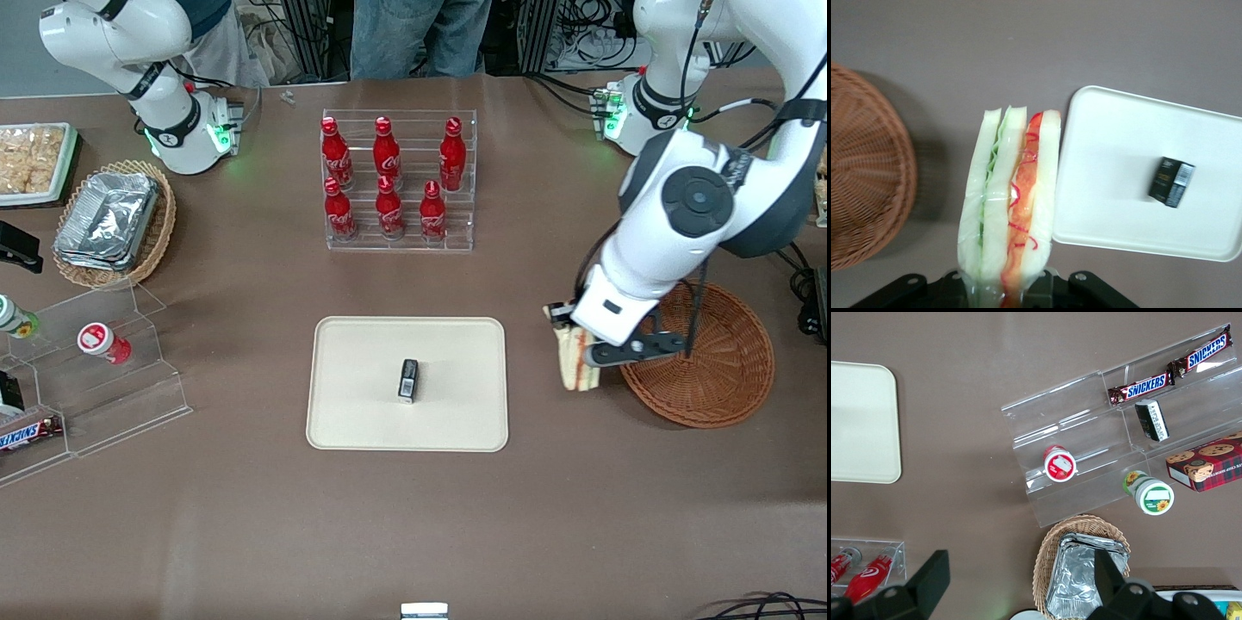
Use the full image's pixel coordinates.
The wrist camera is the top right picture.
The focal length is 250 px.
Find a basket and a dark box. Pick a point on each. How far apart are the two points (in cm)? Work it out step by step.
Basket: at (863, 173), depth ≈ 37.0 cm
Dark box: at (1171, 182), depth ≈ 39.1 cm
Offset across the image ≈ 47.1 cm
Depth offset = 39.1 − 37.0 = 2.1 cm
Total distance = √(offset across the image² + depth offset²) = √(47.1² + 2.1²) = 47.1 cm
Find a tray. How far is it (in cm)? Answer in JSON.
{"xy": [1120, 192], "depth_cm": 43.4}
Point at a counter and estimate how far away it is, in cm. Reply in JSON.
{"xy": [1024, 51], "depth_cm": 38.3}
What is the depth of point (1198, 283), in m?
0.48
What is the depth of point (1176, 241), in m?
0.46
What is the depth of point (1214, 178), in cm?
44.9
